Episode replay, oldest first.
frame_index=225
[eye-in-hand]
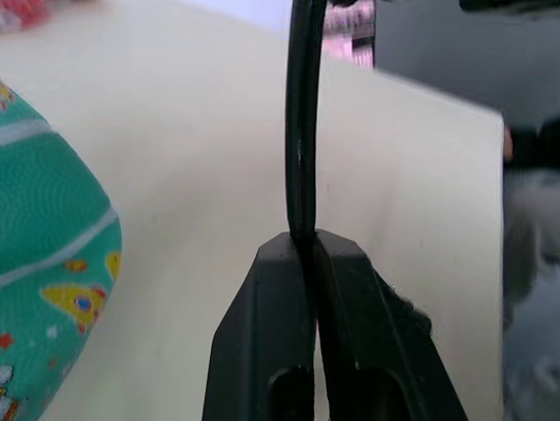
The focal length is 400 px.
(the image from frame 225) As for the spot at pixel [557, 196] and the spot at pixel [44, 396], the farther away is the spot at pixel [557, 196].
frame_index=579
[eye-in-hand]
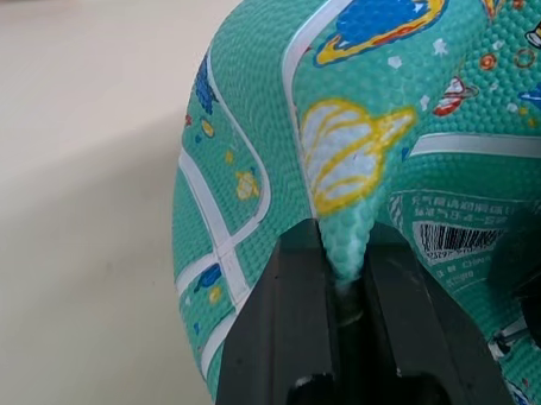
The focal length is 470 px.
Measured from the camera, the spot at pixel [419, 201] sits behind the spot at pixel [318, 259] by 0.071 m.
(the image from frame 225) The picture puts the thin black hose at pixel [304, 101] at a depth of 0.082 m.
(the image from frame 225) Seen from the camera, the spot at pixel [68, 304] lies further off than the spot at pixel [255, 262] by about 0.062 m.
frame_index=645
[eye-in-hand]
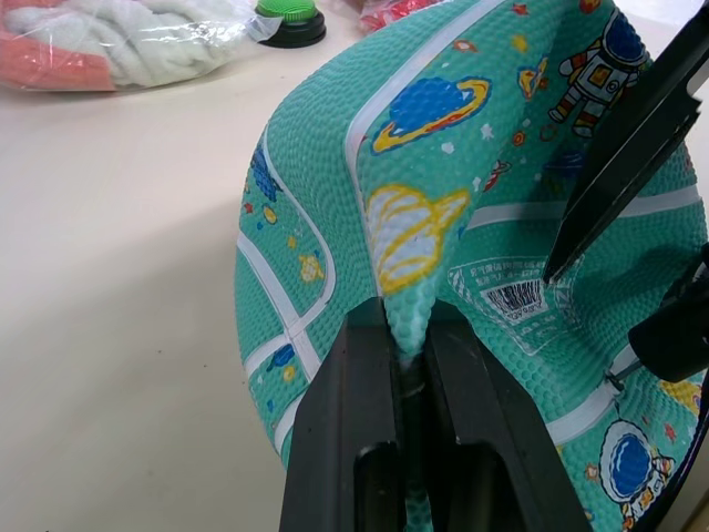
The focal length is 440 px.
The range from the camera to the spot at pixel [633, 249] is 0.156 m.
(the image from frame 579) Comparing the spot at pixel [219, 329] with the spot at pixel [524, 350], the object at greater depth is the spot at pixel [524, 350].
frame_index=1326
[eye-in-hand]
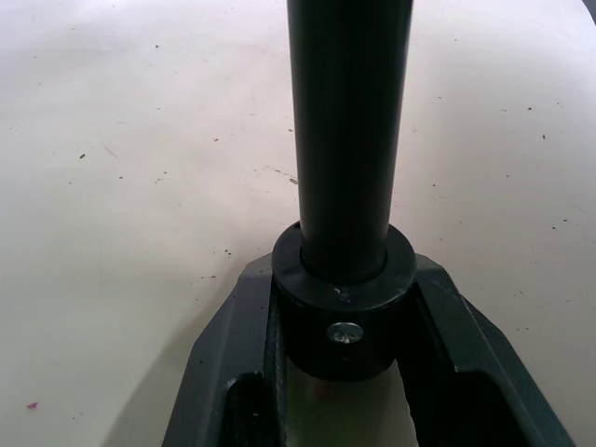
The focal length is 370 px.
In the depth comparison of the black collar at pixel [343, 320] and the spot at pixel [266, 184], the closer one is the black collar at pixel [343, 320].
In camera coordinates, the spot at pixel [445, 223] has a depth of 0.125 m.
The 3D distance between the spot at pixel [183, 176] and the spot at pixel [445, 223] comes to 0.097 m.
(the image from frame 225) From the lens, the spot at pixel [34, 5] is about 0.468 m away.
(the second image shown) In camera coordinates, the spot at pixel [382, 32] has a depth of 0.080 m.
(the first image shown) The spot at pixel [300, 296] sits 0.068 m from the camera.
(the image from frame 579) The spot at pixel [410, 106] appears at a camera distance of 0.075 m.
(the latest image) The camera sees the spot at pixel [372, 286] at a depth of 0.068 m.
